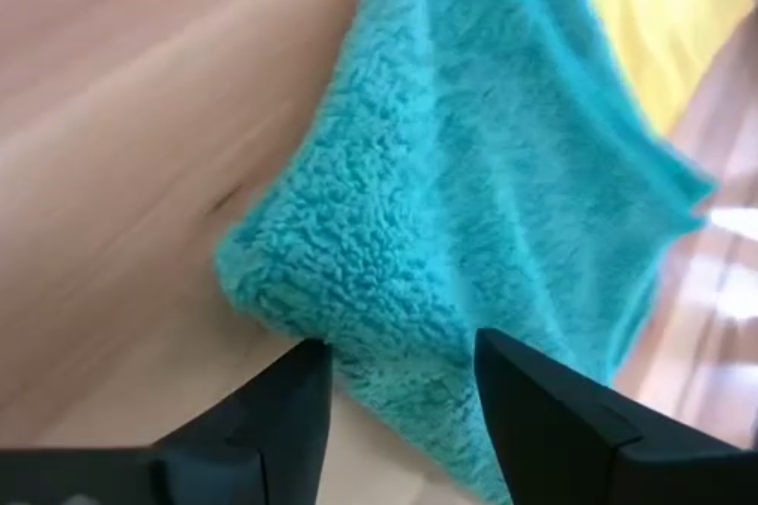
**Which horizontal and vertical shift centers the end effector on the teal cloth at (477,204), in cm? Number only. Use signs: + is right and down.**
2.4, -2.5

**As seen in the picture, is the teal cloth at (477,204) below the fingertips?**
no

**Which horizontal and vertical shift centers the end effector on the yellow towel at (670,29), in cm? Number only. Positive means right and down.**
15.7, -8.8

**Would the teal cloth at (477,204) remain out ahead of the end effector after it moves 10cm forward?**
no

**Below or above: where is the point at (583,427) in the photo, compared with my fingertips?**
below

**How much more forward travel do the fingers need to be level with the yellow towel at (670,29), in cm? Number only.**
18.9

